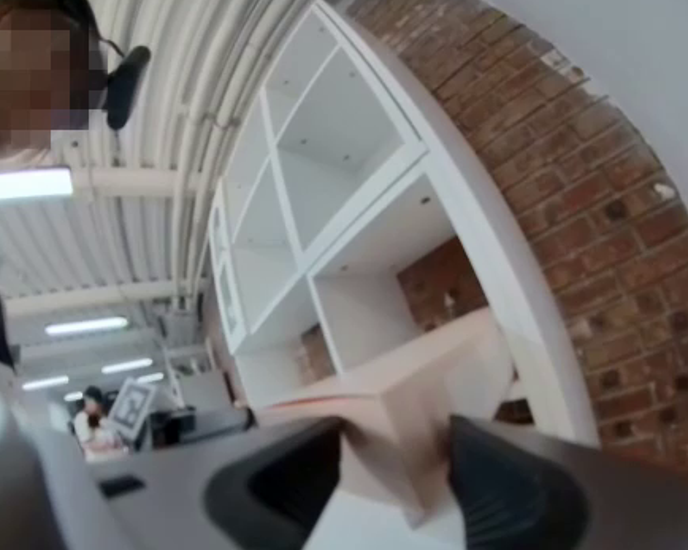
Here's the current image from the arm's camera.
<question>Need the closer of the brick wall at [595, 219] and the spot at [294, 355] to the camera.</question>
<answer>brick wall at [595, 219]</answer>
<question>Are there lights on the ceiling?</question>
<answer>Yes, several bright lights are on along the ceiling.</answer>
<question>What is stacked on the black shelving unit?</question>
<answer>The shelving unit is white, not black.</answer>
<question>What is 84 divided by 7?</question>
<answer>It's 12.</answer>
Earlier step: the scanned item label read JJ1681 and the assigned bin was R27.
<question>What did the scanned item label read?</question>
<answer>The scanned item label read JJ1681.</answer>
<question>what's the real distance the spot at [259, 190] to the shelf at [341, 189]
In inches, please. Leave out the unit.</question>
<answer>9.0</answer>
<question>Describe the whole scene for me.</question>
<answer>A gripper with dark fingers is at a pale, box-like object in front of a tall white shelving unit. There is red brick beside the unit, and the room has a white ceiling with pipes and bright lights. In the background, someone is near a panel with a black and white square pattern.</answer>
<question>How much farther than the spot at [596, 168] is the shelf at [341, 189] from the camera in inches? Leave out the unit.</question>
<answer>12.3</answer>
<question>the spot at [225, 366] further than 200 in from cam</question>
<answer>No.</answer>
